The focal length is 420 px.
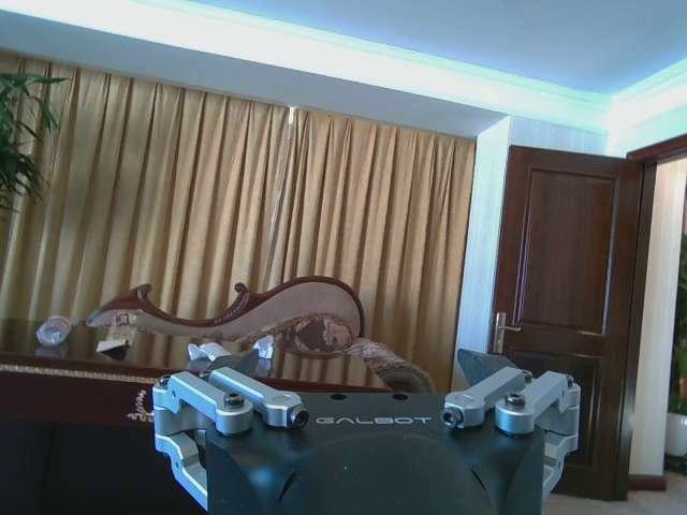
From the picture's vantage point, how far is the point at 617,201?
98.09 inches

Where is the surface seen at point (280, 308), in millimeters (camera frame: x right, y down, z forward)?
(-361, 301, 2613)

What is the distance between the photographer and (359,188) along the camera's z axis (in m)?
3.361

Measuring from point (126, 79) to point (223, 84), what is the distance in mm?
807

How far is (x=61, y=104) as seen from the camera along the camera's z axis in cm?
297.5

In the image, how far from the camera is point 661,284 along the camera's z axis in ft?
8.671

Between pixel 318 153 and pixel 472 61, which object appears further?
pixel 318 153

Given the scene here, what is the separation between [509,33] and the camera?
2234 mm

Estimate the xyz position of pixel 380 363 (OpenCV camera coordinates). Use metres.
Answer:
(0.190, 0.470, 1.911)

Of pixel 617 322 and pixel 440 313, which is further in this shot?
pixel 440 313

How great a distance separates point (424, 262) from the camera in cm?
343.2

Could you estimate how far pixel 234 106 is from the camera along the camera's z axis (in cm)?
319.2

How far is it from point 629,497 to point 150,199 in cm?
366.8

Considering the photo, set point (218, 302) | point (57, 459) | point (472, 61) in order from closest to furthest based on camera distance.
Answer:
point (57, 459), point (472, 61), point (218, 302)

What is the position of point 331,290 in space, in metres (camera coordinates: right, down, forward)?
(-0.049, 0.194, 2.701)

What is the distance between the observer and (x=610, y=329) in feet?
8.019

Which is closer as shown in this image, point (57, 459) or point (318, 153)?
point (57, 459)

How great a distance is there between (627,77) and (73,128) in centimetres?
367.2

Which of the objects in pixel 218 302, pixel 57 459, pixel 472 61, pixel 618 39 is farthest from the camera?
pixel 218 302

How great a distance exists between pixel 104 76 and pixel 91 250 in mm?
1272

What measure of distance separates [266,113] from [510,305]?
2.235m

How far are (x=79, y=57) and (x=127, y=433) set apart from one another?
2656 mm

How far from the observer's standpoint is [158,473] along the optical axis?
3.632 ft
